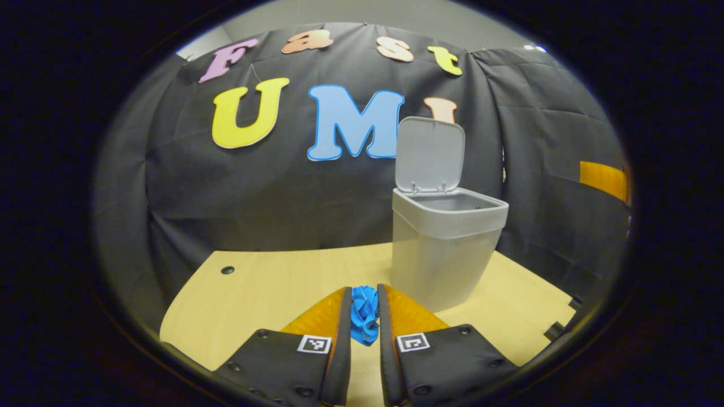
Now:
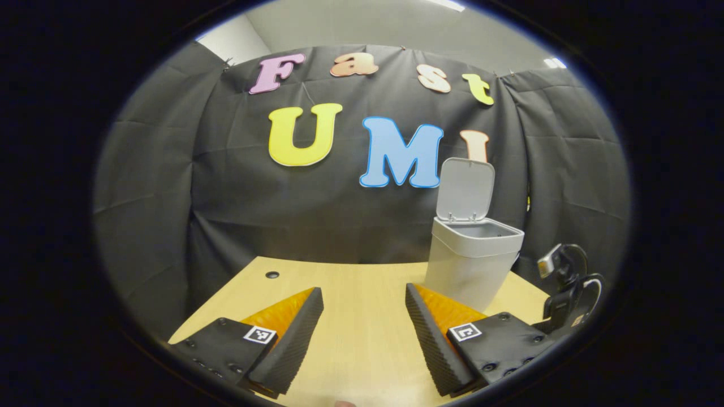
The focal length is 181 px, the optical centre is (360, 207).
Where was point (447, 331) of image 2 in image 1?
on the gripper
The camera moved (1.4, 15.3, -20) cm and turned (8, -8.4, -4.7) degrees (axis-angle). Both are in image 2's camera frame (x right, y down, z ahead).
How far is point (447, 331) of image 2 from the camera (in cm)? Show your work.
Same point in image 1: it moves with the camera, so can't triangulate
Estimated depth ≈ 6.2 cm
